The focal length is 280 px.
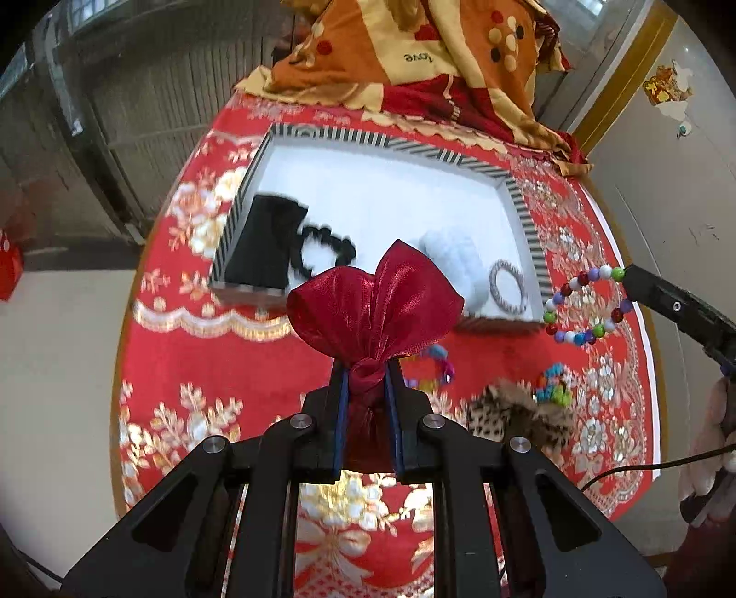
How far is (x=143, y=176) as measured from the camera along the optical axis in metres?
0.75

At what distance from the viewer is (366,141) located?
0.31m

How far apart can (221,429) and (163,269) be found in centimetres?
15.6

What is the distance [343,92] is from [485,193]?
0.926ft

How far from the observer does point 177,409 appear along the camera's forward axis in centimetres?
18.3

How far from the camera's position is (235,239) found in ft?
0.79

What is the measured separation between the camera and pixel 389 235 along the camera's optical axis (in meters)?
0.29

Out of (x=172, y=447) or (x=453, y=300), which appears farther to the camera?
(x=172, y=447)

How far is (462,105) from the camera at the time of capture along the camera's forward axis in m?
0.43

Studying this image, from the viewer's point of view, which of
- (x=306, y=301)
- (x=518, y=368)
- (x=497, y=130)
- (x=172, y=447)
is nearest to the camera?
(x=306, y=301)

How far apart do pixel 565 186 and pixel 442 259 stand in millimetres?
441

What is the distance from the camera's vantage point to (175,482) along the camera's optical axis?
4.8 cm

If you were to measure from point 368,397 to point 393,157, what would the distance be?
12.62 inches

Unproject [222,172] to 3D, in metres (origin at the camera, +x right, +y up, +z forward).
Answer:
(-0.171, 0.155, 0.286)

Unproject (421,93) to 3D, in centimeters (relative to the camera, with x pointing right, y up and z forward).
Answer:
(10.1, 36.7, 39.7)

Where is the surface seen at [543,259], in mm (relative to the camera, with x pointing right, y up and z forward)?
(203, 48, 275)

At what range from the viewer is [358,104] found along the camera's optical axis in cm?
38.2

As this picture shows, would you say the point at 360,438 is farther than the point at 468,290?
No

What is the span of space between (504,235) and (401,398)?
307mm

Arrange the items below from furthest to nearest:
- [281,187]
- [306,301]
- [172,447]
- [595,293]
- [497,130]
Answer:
[497,130]
[595,293]
[281,187]
[172,447]
[306,301]

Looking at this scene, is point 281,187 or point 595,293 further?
point 595,293

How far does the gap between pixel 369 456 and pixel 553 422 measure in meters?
0.22

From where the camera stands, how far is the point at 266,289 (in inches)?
7.94
